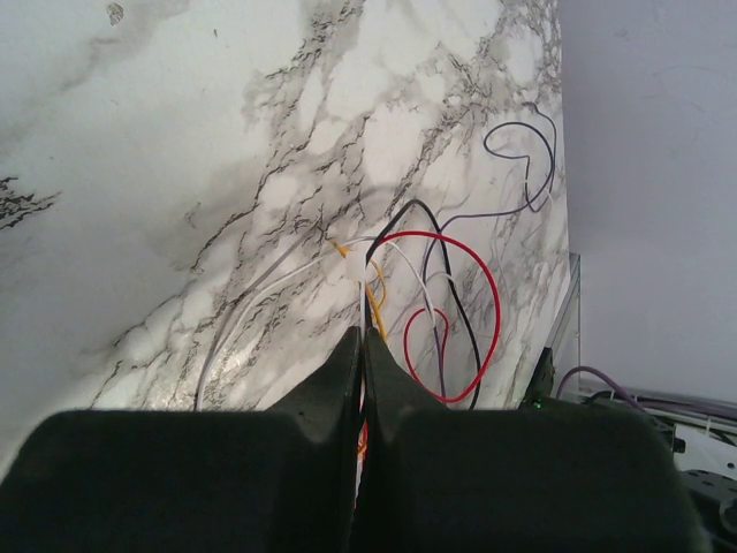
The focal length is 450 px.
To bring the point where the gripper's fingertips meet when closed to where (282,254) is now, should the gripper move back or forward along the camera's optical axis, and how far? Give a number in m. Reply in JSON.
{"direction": "forward", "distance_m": 0.036}

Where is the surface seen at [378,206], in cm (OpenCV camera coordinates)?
(0.5, -3.8, 24.0)

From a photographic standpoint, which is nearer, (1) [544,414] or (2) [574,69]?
(1) [544,414]

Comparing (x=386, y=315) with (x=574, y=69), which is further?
(x=574, y=69)

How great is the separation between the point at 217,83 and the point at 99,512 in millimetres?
153

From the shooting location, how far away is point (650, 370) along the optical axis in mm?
778

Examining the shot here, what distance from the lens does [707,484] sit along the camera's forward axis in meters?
0.297

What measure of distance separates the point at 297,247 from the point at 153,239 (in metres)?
0.065

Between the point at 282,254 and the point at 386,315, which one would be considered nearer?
the point at 282,254

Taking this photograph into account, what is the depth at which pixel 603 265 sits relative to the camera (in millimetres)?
716

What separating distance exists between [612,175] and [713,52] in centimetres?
17.5

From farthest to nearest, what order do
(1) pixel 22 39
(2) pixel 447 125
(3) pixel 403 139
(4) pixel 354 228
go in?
(2) pixel 447 125 → (3) pixel 403 139 → (4) pixel 354 228 → (1) pixel 22 39

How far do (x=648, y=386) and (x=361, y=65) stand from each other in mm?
823

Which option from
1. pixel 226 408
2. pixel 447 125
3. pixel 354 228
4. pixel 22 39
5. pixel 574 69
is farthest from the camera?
pixel 574 69

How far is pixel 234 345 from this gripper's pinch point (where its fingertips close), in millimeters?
49

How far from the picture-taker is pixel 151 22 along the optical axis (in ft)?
0.438

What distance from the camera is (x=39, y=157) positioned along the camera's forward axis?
11.4 cm

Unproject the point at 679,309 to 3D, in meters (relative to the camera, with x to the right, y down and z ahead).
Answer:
(0.483, 0.048, 0.692)

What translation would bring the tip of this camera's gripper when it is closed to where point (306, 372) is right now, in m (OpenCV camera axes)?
(-0.022, 0.025, 0.056)

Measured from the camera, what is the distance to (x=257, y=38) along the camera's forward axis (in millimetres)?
166

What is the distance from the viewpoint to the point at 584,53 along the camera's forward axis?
57.0 cm

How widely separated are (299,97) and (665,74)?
1.822 ft

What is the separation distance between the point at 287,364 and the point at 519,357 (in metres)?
0.357

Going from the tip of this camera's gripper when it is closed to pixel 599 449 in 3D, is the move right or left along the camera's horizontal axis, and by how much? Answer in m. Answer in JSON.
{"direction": "right", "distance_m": 0.023}

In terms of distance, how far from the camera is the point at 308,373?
206 millimetres

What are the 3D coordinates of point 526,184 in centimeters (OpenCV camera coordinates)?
(15.8, -9.3, 44.7)

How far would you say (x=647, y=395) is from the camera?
2.641ft
